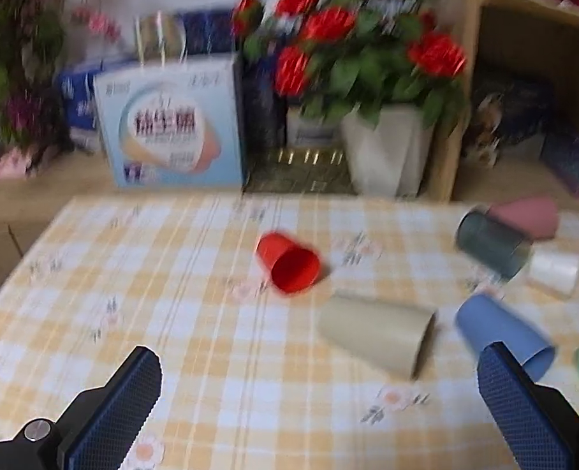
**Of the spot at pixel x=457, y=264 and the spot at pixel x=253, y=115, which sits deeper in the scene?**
The spot at pixel x=253, y=115

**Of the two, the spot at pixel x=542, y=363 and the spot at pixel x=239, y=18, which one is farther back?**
The spot at pixel x=239, y=18

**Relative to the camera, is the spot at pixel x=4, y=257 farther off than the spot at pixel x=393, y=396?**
Yes

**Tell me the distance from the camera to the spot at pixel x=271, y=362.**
About 15.3 in

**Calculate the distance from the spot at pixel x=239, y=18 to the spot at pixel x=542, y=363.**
About 24.8 in

